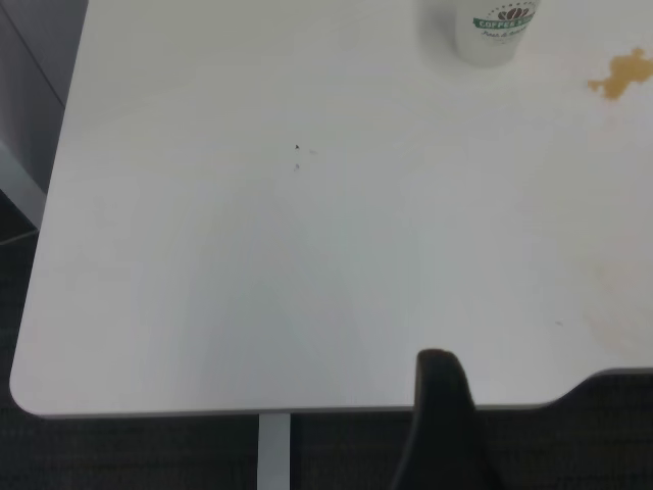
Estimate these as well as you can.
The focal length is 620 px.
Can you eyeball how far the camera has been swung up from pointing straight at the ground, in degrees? 26°
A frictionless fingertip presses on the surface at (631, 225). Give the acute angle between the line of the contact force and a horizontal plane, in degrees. 90°
